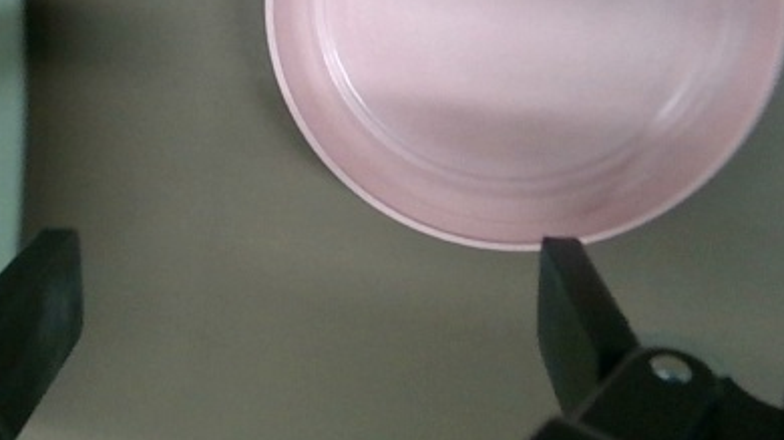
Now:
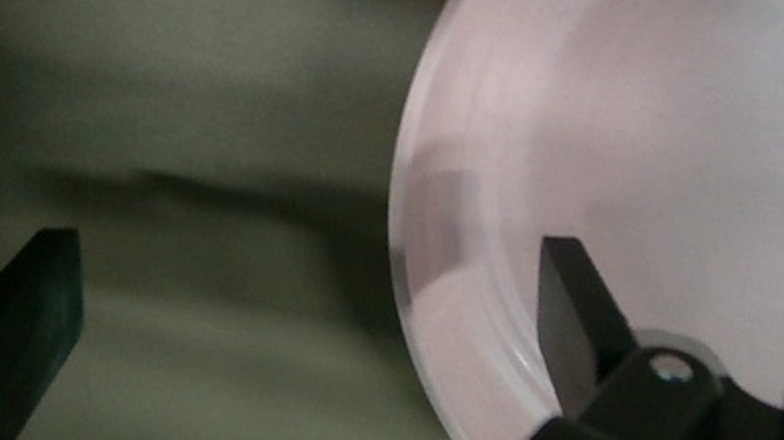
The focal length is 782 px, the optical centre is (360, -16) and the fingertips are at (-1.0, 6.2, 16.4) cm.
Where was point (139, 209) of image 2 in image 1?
[151, 74]
